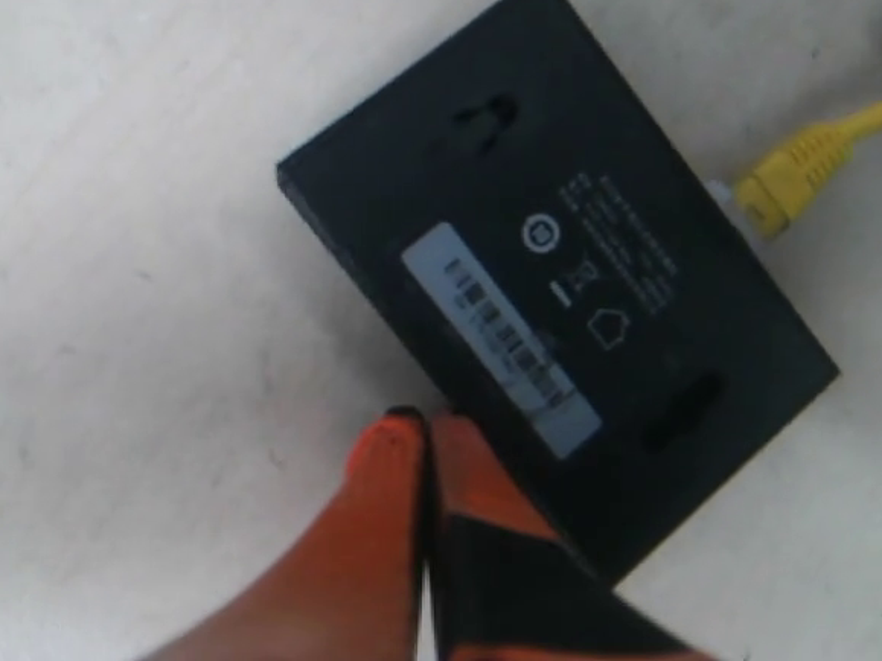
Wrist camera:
Prompt: Would you mind estimating how wide the black network box at (549,235) is, in centimeters? Just the number.
Response: 5.1

Prompt: How long would the black network box at (549,235) be if I held it up to a ruler, in centimeters? Just the number.
Response: 7.6

Prompt: Depth reading at the black network box at (549,235), in centimeters? Just the number.
Response: 11.0

